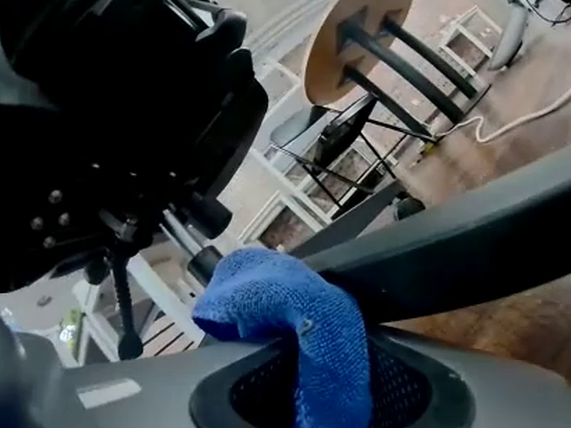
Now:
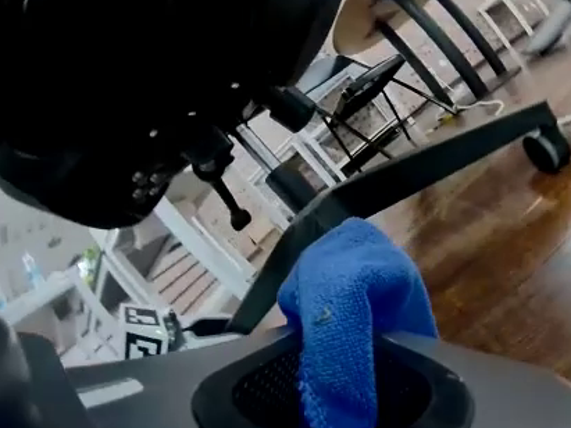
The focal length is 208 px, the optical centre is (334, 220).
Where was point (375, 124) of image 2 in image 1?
[360, 169]
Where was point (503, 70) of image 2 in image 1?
[474, 92]
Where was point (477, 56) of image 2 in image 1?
[449, 86]
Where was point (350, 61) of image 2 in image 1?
[326, 110]
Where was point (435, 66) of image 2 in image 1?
[410, 105]
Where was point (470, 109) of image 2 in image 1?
[449, 134]
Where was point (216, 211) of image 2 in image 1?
hidden
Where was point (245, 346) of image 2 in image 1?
on the gripper
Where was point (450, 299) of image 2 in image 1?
hidden
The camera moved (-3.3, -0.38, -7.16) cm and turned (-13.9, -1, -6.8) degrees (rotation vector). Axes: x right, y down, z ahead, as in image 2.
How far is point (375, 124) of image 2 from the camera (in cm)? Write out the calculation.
Match in image 1: (360, 169)
Lens distortion: too large to triangulate
Depth by eye ~ 258.9 cm
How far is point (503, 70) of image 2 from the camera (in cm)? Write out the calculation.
Match in image 1: (474, 92)
Lens distortion: too large to triangulate
Depth by eye ~ 86.2 cm
